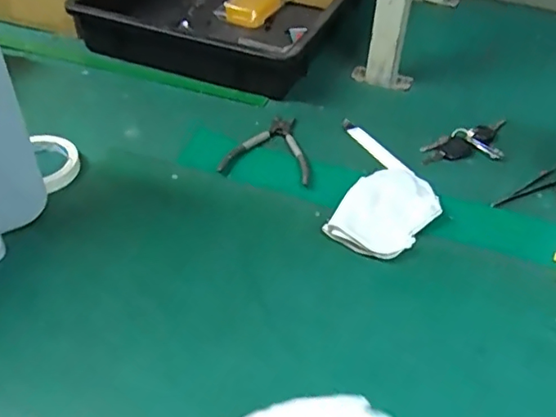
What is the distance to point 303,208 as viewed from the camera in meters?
0.628

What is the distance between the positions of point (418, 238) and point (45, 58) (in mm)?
616

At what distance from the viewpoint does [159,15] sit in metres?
1.032

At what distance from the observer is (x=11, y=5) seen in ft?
3.090

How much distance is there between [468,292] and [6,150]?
18.05 inches

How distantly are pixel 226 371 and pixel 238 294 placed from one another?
73 mm

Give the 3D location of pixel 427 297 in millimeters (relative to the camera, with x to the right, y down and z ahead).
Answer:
(142, 85, 542)

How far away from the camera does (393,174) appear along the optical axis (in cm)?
64.8

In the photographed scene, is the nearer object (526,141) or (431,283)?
(431,283)

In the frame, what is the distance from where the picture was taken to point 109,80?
82.4 centimetres

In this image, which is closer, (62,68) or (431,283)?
(431,283)

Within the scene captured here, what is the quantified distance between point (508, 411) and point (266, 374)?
0.657ft

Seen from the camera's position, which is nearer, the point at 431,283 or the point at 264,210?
the point at 431,283

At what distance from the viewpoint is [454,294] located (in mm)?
544

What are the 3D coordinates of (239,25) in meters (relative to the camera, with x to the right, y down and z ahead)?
(-0.065, -0.311, 0.964)

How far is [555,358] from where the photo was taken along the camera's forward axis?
49.7cm

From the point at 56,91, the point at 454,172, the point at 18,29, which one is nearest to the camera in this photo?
the point at 454,172

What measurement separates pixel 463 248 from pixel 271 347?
0.753 feet

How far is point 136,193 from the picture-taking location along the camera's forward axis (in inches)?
24.74

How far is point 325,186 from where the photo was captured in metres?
0.655

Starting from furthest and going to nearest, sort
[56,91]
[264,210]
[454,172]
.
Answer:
[56,91], [454,172], [264,210]

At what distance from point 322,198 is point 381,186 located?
6.7cm

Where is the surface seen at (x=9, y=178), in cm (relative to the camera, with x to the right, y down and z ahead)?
(-25.9, -2.9, 54.8)
